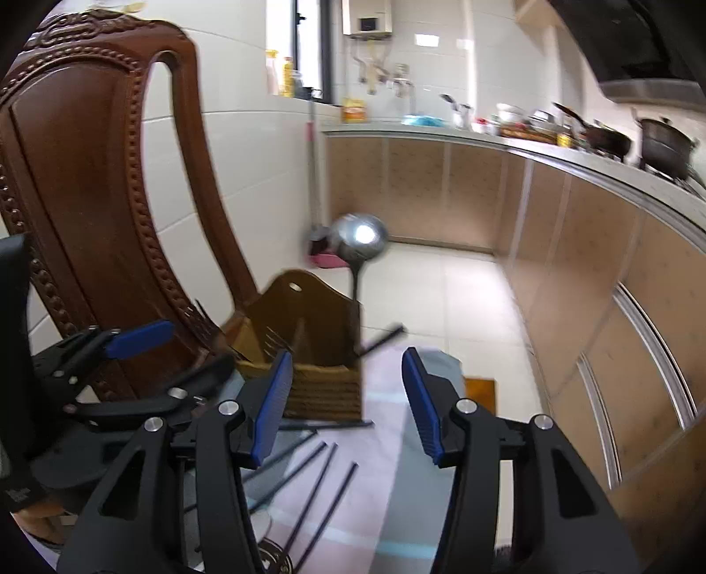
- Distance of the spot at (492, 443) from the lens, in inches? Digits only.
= 2.4
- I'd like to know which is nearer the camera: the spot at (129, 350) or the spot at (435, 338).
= spot at (129, 350)
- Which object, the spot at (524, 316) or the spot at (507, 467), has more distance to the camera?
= spot at (524, 316)
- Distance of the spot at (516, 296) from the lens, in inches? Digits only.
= 45.2
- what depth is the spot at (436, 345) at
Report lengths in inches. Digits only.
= 40.0
